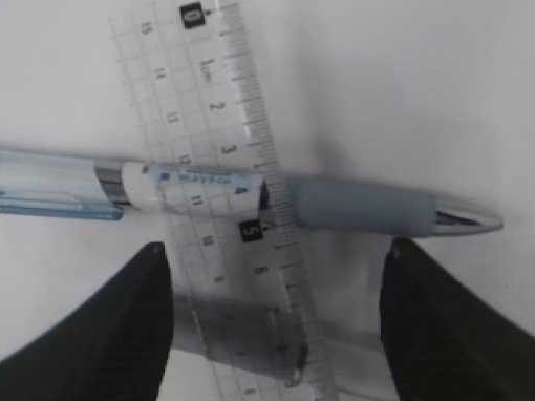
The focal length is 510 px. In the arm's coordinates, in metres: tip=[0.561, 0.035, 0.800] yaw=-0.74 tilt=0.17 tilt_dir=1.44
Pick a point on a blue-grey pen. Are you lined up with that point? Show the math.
Blue-grey pen: at (355, 204)
Going straight down, the gripper lands at: (274, 249)
Gap right in the image ≈ 0.019 m
Gap up in the image ≈ 0.013 m
Image right, in the arm's axes = (cos(yaw), sin(yaw)) = (cos(-0.74), sin(-0.74)) = (0.738, -0.674)
Image up, in the arm's axes = (-sin(yaw), cos(yaw)) = (0.674, 0.738)
Move = gap right × image right + gap up × image up = 0.019 × (0.738, -0.674) + 0.013 × (0.674, 0.738) = (0.023, -0.003) m
Goal = tip + move = (0.561, 0.035) + (0.023, -0.003) = (0.584, 0.032) m
Length of the move = √(0.023² + (-0.003)²) = 0.023 m
Lined up (within 0.02 m)? 0.023 ≥ 0.02, so no
